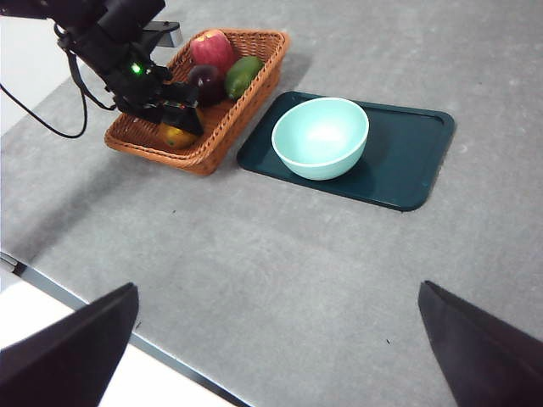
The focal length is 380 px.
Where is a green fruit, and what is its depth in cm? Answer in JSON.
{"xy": [243, 76], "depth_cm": 58.0}
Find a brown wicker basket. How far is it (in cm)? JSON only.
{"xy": [222, 127], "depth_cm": 51.6}
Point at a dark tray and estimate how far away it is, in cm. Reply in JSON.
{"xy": [406, 162], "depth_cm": 48.0}
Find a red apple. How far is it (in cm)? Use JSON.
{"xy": [213, 49], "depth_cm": 62.0}
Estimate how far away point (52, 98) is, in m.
0.80
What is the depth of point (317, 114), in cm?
51.7
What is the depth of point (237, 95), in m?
0.59
